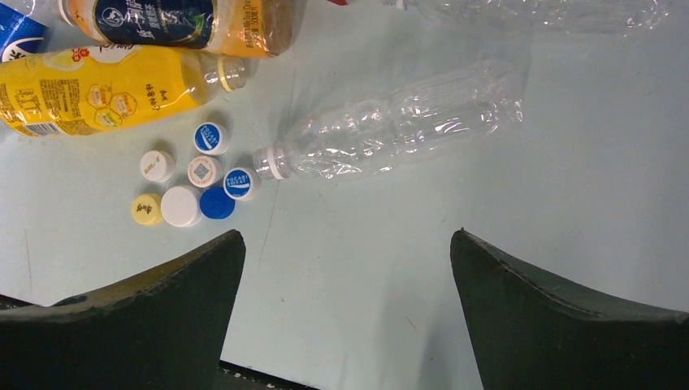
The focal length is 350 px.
<question>Printing this photo line by line beginning at the top, would the yellow cap @ <147, 214> start printing earlier than the orange-yellow bottle @ <233, 28>?
[1] no
[2] yes</question>
<answer>1</answer>
<question>With a dark bar growing down from the image's top, would the white cap @ <180, 210> stay uncovered longer than the orange-yellow bottle @ <233, 28>?
[1] yes
[2] no</question>
<answer>1</answer>
<question>Would turning the camera left reduce the error in centring the white cap @ <180, 210>?
[1] no
[2] yes</question>
<answer>2</answer>
<question>Suppose the yellow cap @ <147, 214> gets bumped leftward in the photo. Does that move it toward the centre?
[1] yes
[2] no</question>
<answer>2</answer>
